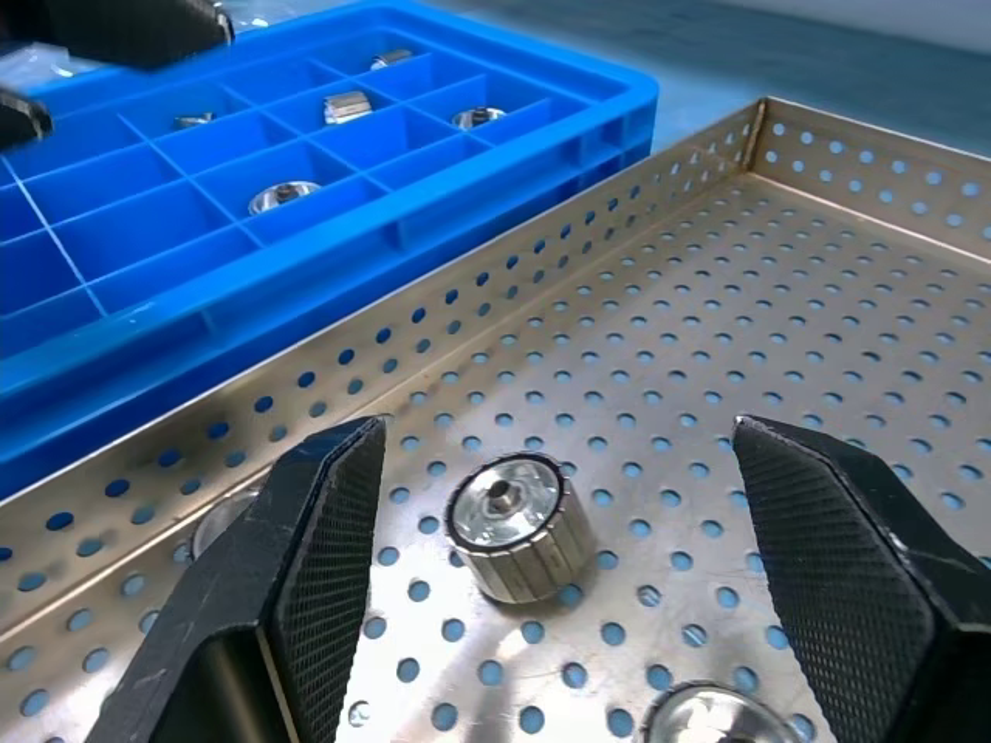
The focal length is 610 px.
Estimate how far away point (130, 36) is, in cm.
15.1
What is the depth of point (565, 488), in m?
0.156
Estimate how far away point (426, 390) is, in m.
0.226
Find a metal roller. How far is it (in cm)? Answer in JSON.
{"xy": [514, 517], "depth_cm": 15.6}
